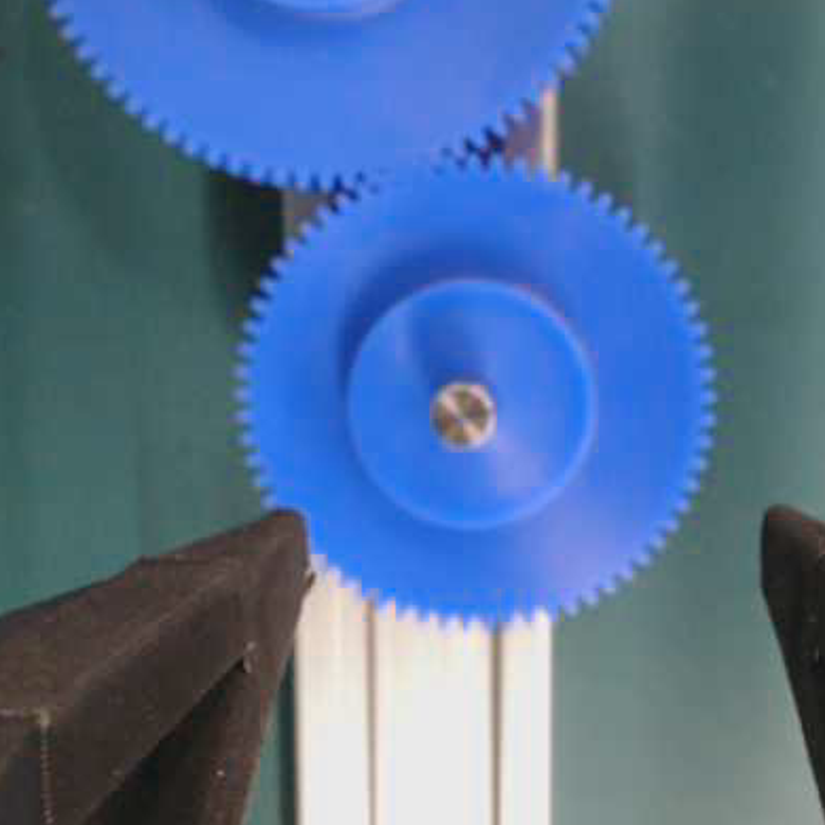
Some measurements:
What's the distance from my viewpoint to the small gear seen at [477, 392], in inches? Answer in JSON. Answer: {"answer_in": 10.1}
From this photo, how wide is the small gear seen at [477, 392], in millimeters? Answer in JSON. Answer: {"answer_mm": 100}
